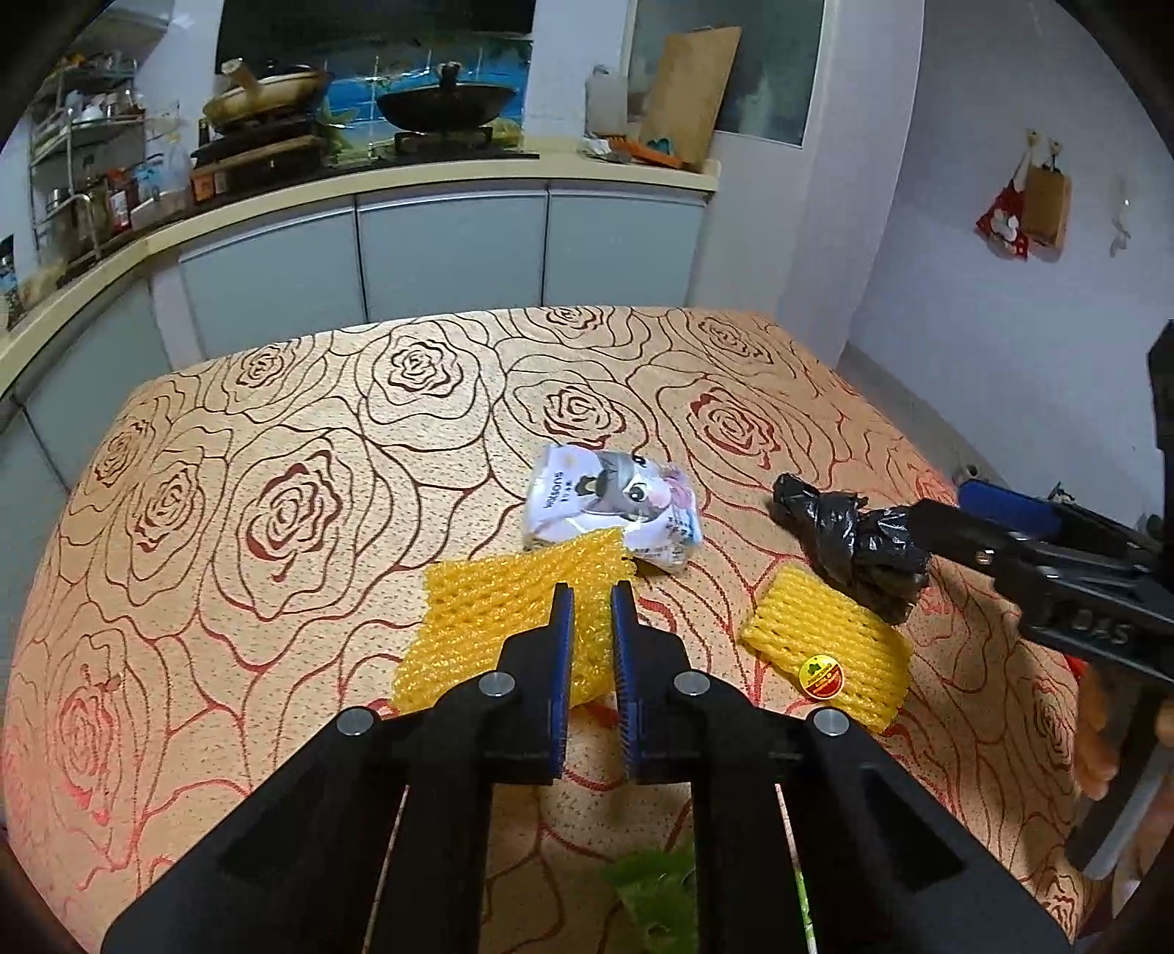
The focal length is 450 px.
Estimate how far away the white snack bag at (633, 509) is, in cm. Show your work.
Actual size ≈ 7.0 cm
Edges: (528, 492), (699, 521)
Size in the image = √((699 - 528)² + (521 - 492)²) = 173 px
Depth = focal length · actual size / size in the image = 450 · 7.0 / 173 = 18.2 cm
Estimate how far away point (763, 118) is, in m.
0.638
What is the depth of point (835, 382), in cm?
34.7
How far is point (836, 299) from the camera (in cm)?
85.3
